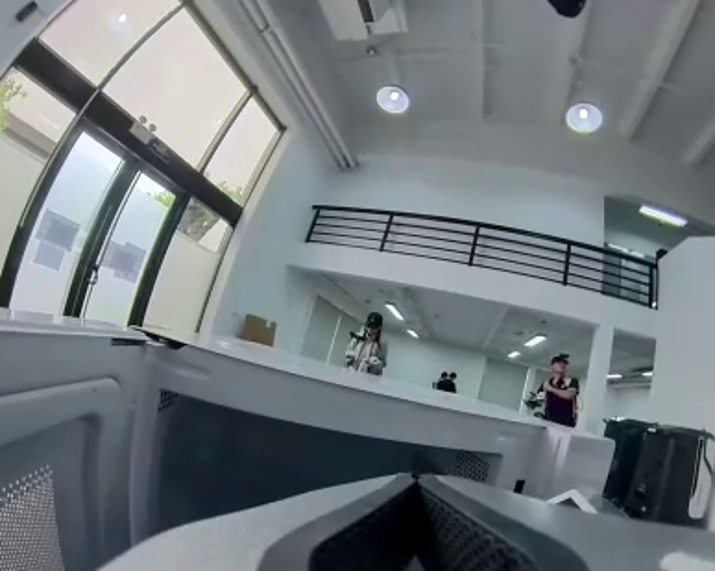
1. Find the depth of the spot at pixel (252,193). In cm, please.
432.4
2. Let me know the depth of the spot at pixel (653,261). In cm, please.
301.7
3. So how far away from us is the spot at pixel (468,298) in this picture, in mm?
3855
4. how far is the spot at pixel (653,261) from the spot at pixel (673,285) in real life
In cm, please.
79.0
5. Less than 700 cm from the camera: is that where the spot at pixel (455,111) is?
yes
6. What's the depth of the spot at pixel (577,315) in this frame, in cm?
312.6
